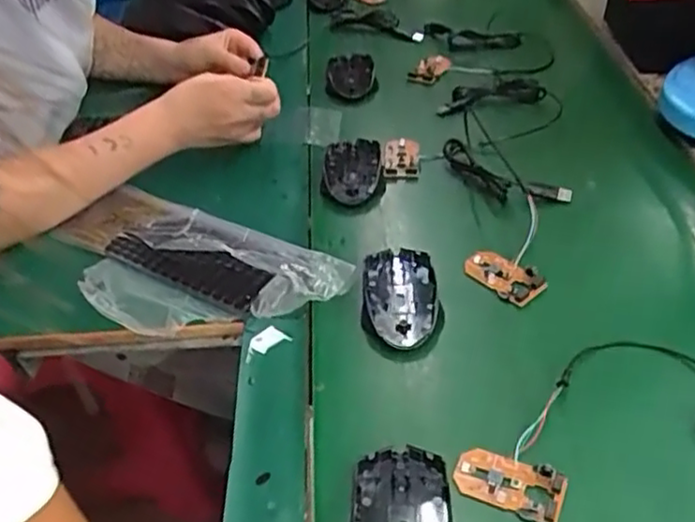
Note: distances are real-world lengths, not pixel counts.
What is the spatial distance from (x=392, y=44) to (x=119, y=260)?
56.6cm

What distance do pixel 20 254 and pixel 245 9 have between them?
19.73 inches

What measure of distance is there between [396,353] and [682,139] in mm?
436

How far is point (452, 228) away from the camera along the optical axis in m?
0.653

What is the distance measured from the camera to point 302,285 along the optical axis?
0.562 meters

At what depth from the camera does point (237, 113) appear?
718 millimetres

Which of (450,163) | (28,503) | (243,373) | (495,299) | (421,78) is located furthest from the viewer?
(421,78)

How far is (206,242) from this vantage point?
61.2cm

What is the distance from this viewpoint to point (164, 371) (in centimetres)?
61.7

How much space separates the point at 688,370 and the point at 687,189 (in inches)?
9.59

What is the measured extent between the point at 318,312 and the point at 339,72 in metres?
0.436

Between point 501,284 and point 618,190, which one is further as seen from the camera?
point 618,190

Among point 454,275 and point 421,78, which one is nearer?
point 454,275

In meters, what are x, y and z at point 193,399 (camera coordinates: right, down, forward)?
(-0.152, 0.137, 0.654)

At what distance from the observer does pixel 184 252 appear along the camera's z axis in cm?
61.3

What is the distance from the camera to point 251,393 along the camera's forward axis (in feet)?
1.638

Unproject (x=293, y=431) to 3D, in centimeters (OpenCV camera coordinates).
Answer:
(-3.9, 12.3, 47.6)

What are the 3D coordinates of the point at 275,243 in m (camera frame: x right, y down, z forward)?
(-0.065, -0.016, 0.606)

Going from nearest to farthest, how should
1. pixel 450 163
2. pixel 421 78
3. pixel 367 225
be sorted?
pixel 367 225 → pixel 450 163 → pixel 421 78

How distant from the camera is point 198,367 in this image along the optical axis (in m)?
0.624

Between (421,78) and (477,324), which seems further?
(421,78)

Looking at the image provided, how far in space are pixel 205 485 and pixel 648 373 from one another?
0.928m

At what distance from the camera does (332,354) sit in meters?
0.530
